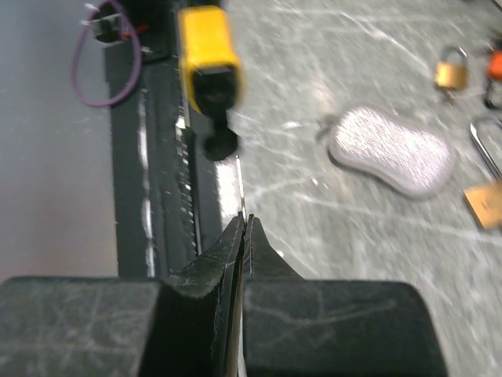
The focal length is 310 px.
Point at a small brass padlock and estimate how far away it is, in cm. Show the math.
Pixel: (450, 78)
Edge pixels: (435, 72), (467, 72)
Apparent size = 467 - 435 = 32 px
Real size ~ 3.9 cm
Distance = focal length * real size / apparent size = 310 * 3.9 / 32 = 37.8 cm
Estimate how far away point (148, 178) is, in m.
0.447
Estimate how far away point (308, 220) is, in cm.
40.4
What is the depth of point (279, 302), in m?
0.032
